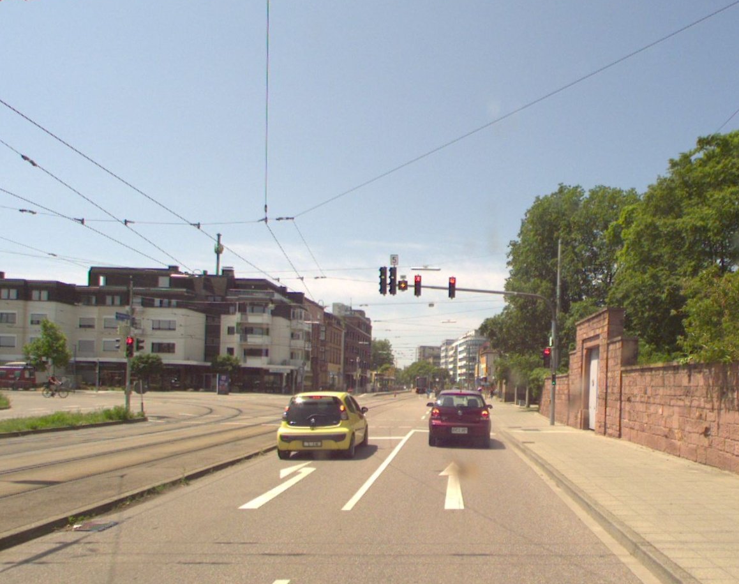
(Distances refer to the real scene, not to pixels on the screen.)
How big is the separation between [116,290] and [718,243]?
73.7 m

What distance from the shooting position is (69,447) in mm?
14594

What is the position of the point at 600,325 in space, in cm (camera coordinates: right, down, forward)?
(740, 101, 1891)

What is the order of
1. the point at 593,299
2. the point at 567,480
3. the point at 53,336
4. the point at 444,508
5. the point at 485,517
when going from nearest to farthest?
the point at 485,517 → the point at 444,508 → the point at 567,480 → the point at 593,299 → the point at 53,336

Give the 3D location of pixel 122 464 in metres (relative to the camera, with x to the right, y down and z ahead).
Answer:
(-4.47, 3.19, 11.80)

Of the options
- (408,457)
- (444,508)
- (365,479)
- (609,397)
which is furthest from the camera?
(609,397)

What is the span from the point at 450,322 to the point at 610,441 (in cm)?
5366

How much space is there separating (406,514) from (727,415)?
20.2 feet

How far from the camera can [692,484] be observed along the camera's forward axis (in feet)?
26.8

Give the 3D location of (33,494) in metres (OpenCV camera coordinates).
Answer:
(-4.45, 2.73, 8.70)

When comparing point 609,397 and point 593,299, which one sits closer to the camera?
point 609,397

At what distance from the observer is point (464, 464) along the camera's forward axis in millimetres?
11715

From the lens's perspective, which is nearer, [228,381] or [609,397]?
[609,397]

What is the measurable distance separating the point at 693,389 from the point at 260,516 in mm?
8620

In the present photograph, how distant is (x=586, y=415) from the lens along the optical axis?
2093 cm

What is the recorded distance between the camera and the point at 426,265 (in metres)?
36.0

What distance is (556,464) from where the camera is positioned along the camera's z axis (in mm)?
10680

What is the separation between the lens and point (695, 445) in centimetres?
1091

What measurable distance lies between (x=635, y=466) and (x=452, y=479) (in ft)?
10.9

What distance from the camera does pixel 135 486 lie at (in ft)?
30.3

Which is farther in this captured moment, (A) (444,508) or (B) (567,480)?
(B) (567,480)

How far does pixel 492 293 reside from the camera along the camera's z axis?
25191 mm

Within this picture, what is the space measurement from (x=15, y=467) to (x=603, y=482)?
9.80 m
